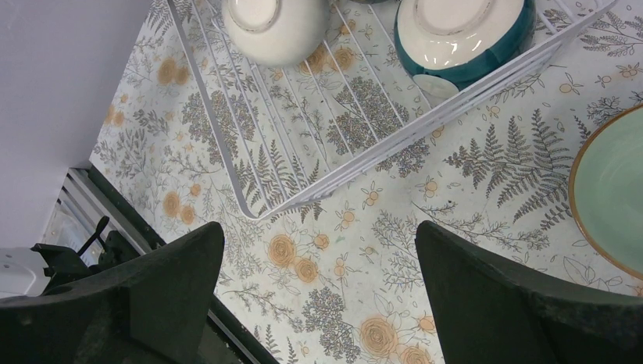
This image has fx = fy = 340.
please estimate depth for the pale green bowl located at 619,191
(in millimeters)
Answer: 265 millimeters
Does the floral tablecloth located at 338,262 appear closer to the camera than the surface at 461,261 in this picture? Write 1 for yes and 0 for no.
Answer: 0
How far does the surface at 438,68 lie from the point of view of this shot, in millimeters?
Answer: 269 millimeters
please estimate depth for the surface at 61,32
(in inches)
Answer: 22.1 inches
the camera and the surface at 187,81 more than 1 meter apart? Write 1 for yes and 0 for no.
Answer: 0
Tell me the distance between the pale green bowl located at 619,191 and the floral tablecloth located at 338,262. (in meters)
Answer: 0.257 meters
